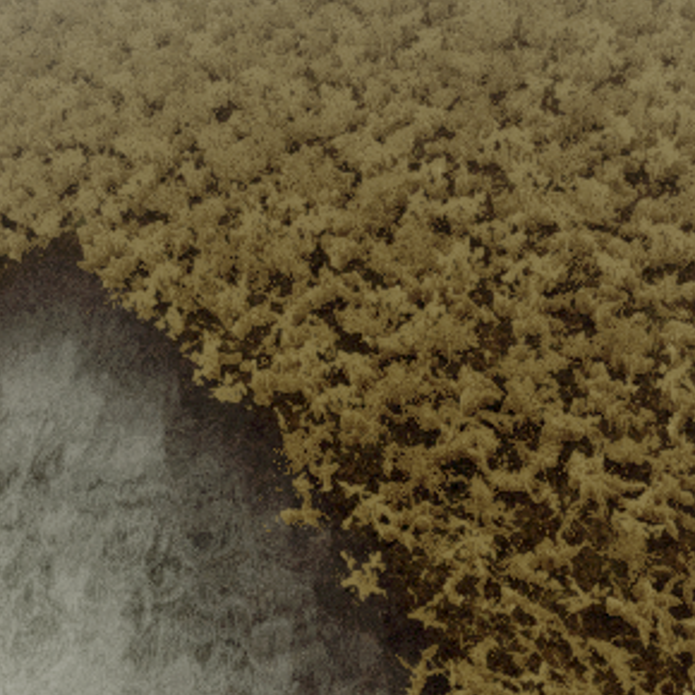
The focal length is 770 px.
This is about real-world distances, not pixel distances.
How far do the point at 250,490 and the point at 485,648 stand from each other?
109 inches

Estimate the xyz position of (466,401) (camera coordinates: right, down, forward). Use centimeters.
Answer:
(119, 49, 892)

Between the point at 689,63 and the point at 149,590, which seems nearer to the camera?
the point at 149,590

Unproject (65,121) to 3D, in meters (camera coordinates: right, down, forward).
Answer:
(-4.96, -3.97, 12.51)

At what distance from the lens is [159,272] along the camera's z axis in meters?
10.1

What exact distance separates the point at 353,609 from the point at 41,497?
3.90m

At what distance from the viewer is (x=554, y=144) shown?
10.3 meters

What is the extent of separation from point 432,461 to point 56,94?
979cm

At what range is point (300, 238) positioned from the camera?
35.3 ft

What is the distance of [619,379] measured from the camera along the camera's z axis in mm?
9128

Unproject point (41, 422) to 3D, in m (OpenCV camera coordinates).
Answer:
(-3.99, 0.98, 9.84)

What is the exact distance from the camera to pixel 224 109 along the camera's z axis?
12.5 metres

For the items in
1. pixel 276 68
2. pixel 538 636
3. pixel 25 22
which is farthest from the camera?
pixel 25 22

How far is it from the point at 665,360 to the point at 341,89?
5924 millimetres

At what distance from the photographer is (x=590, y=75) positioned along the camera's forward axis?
37.8 feet

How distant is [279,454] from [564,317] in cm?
364

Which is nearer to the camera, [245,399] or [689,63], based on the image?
[245,399]

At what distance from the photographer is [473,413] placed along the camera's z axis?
9.12 m

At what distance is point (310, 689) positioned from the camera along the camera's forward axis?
7.99 m

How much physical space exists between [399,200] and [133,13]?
7.57 meters

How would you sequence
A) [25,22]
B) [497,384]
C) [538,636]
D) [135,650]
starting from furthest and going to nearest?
[25,22]
[497,384]
[135,650]
[538,636]

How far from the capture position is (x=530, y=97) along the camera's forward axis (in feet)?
36.4

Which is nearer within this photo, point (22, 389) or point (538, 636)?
point (538, 636)
